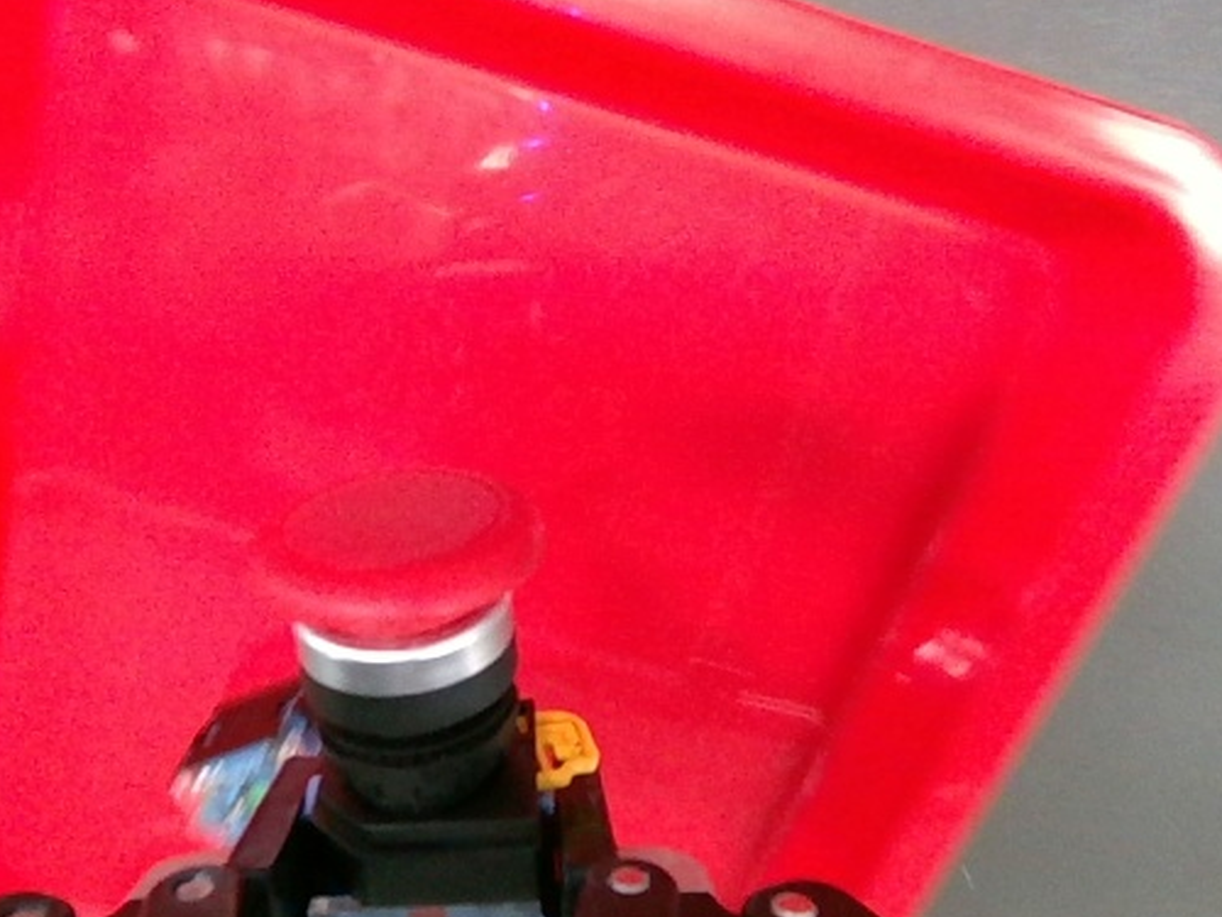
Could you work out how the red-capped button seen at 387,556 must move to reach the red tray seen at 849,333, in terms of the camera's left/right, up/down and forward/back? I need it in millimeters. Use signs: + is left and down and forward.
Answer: (-89, -42, +73)
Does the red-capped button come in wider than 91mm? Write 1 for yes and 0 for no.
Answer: 0
